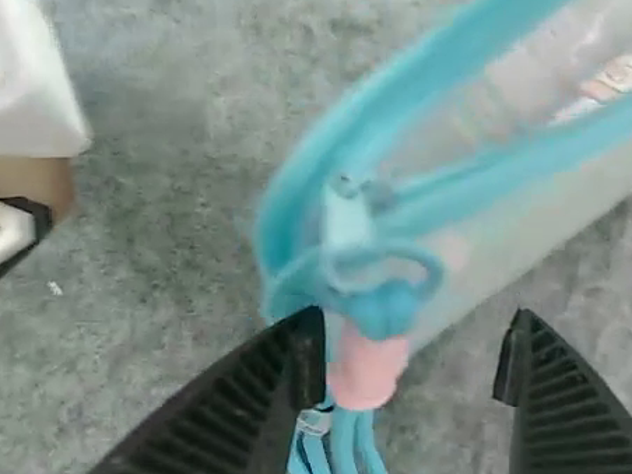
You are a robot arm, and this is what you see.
the spot at column 245, row 252 depth from viewpoint = 21.8 cm
depth difference (the spot at column 119, row 139 farther than the spot at column 613, row 453) = 12.6 cm
deeper of the spot at column 9, row 231 and the spot at column 617, row 245 = the spot at column 617, row 245
measured depth of the spot at column 41, row 351 = 20.7 cm
